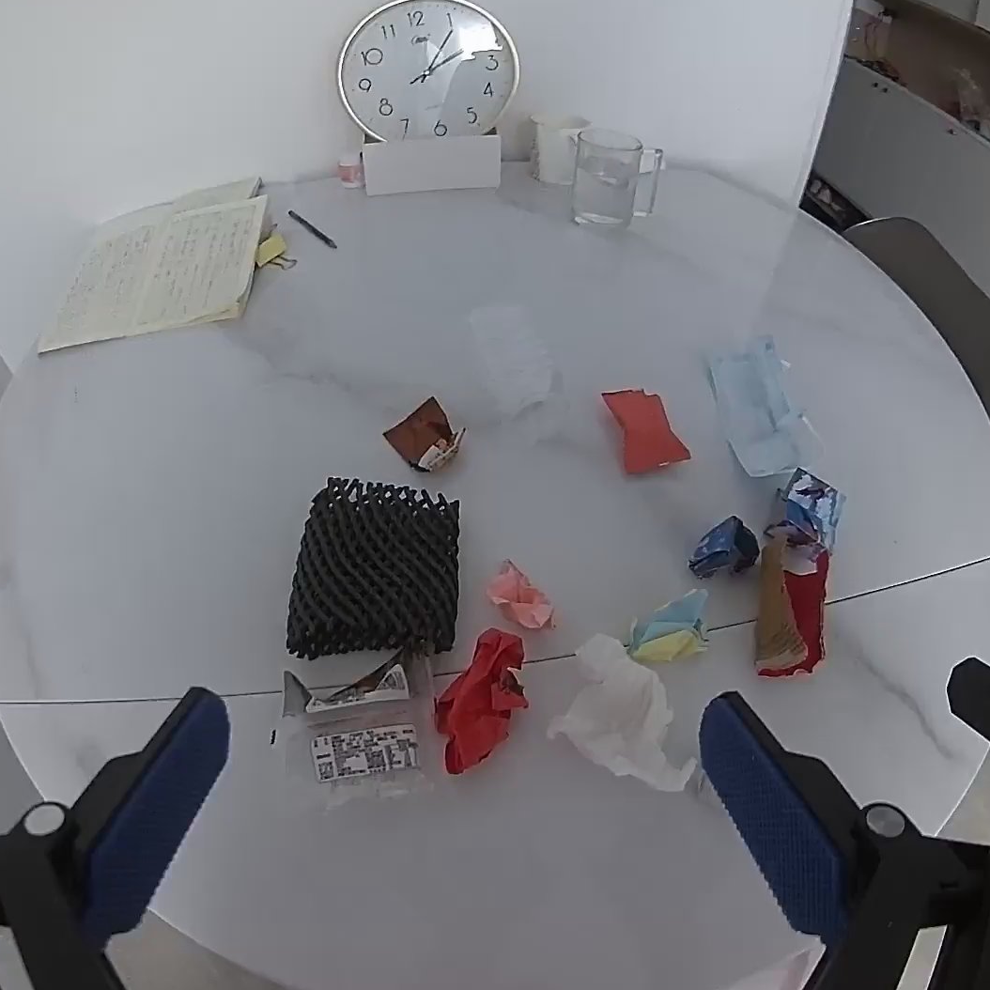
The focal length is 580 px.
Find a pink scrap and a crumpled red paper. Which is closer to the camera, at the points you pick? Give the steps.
Pink scrap: at (519, 595), depth ≈ 37.9 cm
Crumpled red paper: at (481, 697), depth ≈ 31.5 cm
Compare the depths: 31.5 < 37.9
Closer to the camera: crumpled red paper
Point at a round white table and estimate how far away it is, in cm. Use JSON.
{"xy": [192, 495], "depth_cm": 44.4}
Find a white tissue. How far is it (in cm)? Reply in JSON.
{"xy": [622, 716], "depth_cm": 33.9}
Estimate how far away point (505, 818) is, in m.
0.319
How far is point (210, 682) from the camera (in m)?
0.364
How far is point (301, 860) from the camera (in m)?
0.303
